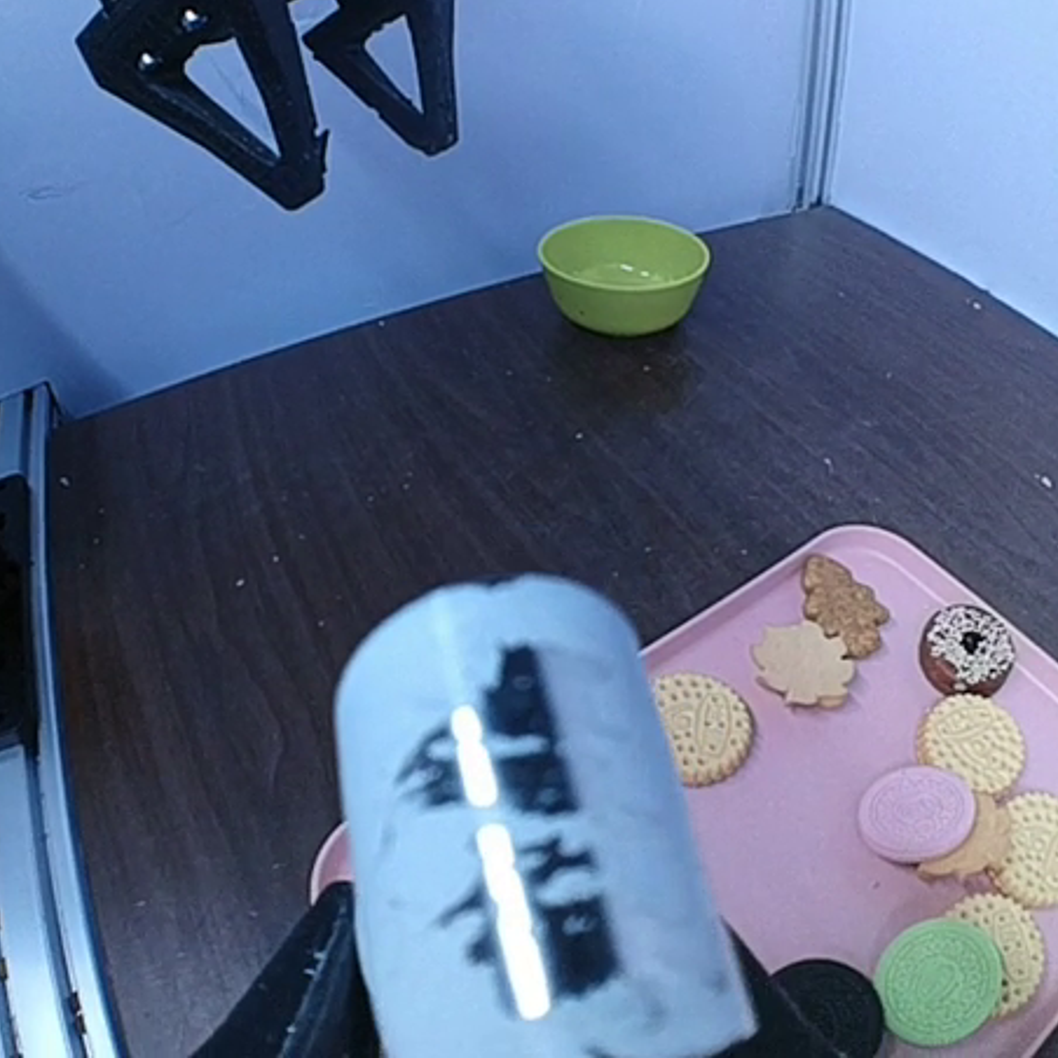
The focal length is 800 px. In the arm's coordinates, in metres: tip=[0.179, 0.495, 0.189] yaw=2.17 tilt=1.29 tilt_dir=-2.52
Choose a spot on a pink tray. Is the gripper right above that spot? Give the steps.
Pink tray: at (797, 881)
Spot straight below the gripper: (511, 915)
Error right in the picture ≈ 0.092 m
Error up in the picture ≈ 0.063 m
Picture right, in the arm's axes = (cos(yaw), sin(yaw)) = (cos(2.17), sin(2.17)) = (-0.564, 0.826)
Picture up, in the arm's axes = (-sin(yaw), cos(yaw)) = (-0.826, -0.564)
Move = error right × picture right + error up × picture up = 0.092 × (-0.564, 0.826) + 0.063 × (-0.826, -0.564) = (-0.104, 0.040) m
Goal = tip + move = (0.179, 0.495) + (-0.104, 0.040) = (0.075, 0.535) m
Length of the move = √((-0.104)² + 0.040²) = 0.111 m
Lined up (within 0.02 m)? 0.111 ≥ 0.02, so no
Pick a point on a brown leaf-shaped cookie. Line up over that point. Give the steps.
Brown leaf-shaped cookie: at (848, 612)
Spot straight below the gripper: (511, 915)
Error right in the picture ≈ 0.140 m
Error up in the picture ≈ 0.177 m
Picture right, in the arm's axes = (cos(yaw), sin(yaw)) = (cos(2.17), sin(2.17)) = (-0.564, 0.826)
Picture up, in the arm's axes = (-sin(yaw), cos(yaw)) = (-0.826, -0.564)
Move = error right × picture right + error up × picture up = 0.140 × (-0.564, 0.826) + 0.177 × (-0.826, -0.564) = (-0.225, 0.016) m
Goal = tip + move = (0.179, 0.495) + (-0.225, 0.016) = (-0.046, 0.511) m
Length of the move = √((-0.225)² + 0.016²) = 0.226 m
Lined up to begin with (within 0.02 m)? 0.226 ≥ 0.02, so no
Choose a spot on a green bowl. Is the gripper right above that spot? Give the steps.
Green bowl: at (635, 296)
Spot straight below the gripper: (511, 915)
Error right in the picture ≈ 0.073 m
Error up in the picture ≈ 0.397 m
Picture right, in the arm's axes = (cos(yaw), sin(yaw)) = (cos(2.17), sin(2.17)) = (-0.564, 0.826)
Picture up, in the arm's axes = (-sin(yaw), cos(yaw)) = (-0.826, -0.564)
Move = error right × picture right + error up × picture up = 0.073 × (-0.564, 0.826) + 0.397 × (-0.826, -0.564) = (-0.369, -0.164) m
Goal = tip + move = (0.179, 0.495) + (-0.369, -0.164) = (-0.190, 0.331) m
Length of the move = √((-0.369)² + (-0.164)²) = 0.404 m
Lined up (within 0.02 m)? 0.404 ≥ 0.02, so no
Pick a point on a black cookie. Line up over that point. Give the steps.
Black cookie: at (832, 993)
Spot straight below the gripper: (511, 915)
Error right in the picture ≈ 0.095 m
Error up in the picture ≈ 0.018 m (measured parallel to the ground, though from here the point appears below the landing spot)
Picture right, in the arm's axes = (cos(yaw), sin(yaw)) = (cos(2.17), sin(2.17)) = (-0.564, 0.826)
Picture up, in the arm's axes = (-sin(yaw), cos(yaw)) = (-0.826, -0.564)
Move = error right × picture right + error up × picture up = 0.095 × (-0.564, 0.826) + 0.018 × (-0.826, -0.564) = (-0.068, 0.068) m
Goal = tip + move = (0.179, 0.495) + (-0.068, 0.068) = (0.111, 0.563) m
Length of the move = √((-0.068)² + 0.068²) = 0.096 m
Lined up to begin with (within 0.02 m)? 0.096 ≥ 0.02, so no
